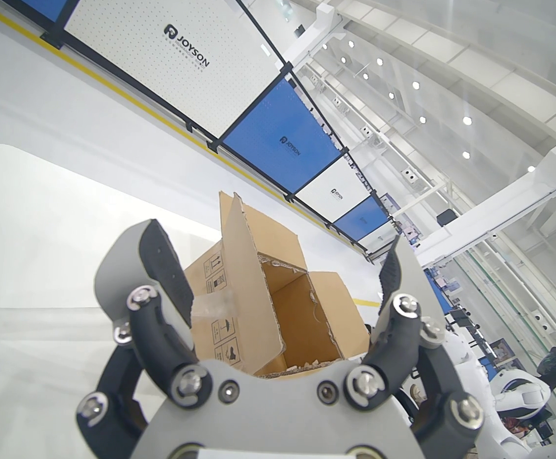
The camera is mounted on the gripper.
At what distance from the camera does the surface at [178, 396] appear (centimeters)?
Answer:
It's 6 cm away.
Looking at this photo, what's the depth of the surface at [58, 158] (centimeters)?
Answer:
Looks like 113 cm.
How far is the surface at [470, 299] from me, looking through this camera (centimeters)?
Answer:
Depth: 618 cm.
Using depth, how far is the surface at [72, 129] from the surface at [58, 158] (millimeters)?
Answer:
It comes to 289 mm.
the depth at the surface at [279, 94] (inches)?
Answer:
The depth is 95 in.
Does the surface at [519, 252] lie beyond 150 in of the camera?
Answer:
yes
